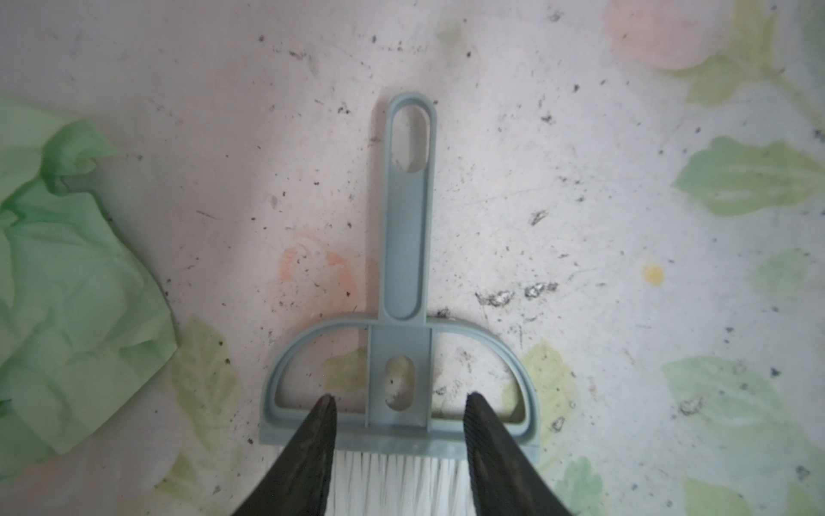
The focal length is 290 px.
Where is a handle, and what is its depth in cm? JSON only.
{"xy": [408, 190], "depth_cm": 11.3}
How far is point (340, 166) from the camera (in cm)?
11.4
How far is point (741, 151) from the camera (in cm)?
10.7
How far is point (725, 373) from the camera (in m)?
0.113
